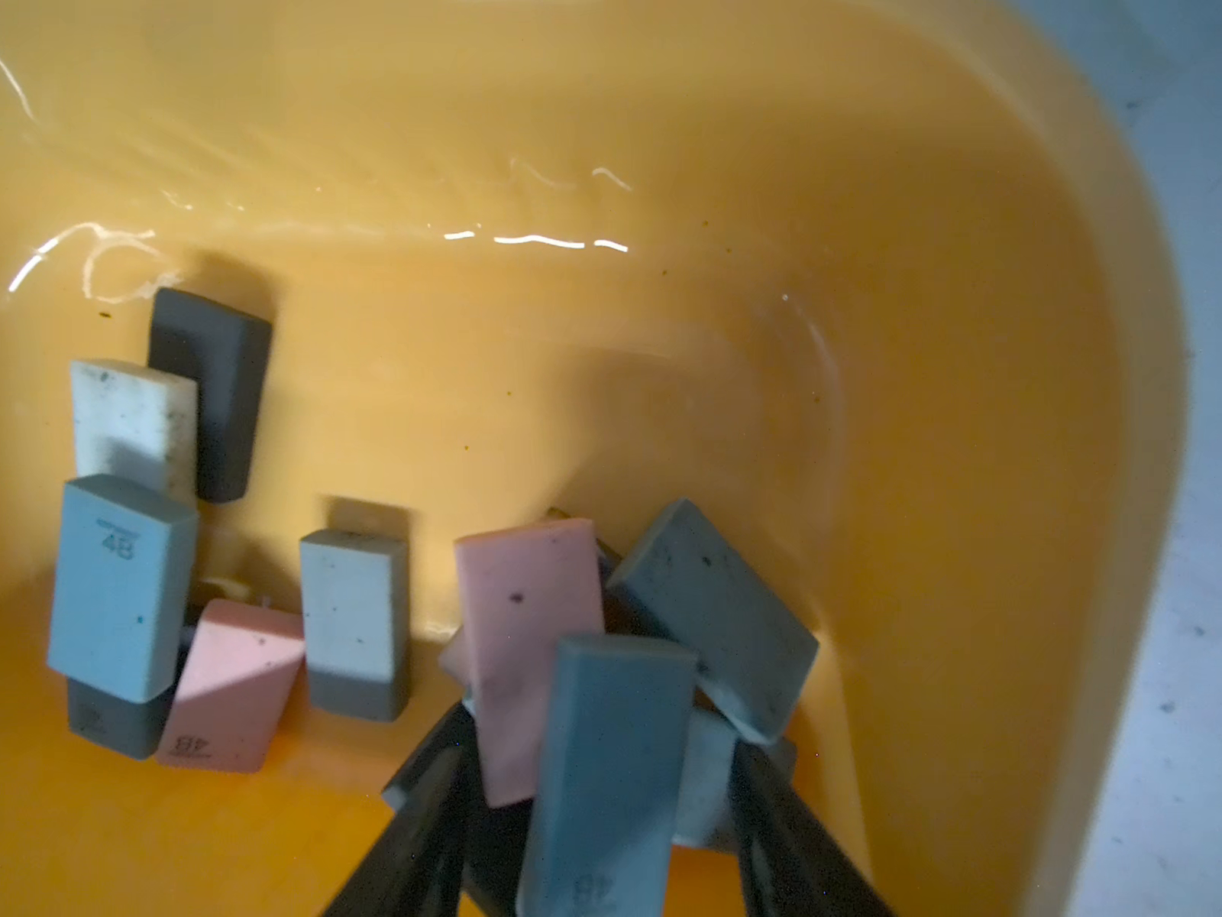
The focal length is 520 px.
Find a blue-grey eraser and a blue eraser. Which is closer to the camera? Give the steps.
Blue-grey eraser: pixel (597, 854), depth: about 8.4 cm
Blue eraser: pixel (129, 533), depth: about 11.1 cm
Comparison: 8.4 < 11.1
Answer: blue-grey eraser
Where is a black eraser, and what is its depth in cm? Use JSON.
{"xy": [210, 341], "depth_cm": 12.1}
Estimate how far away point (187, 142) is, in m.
0.106
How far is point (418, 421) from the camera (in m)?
0.129
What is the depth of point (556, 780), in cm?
8.3
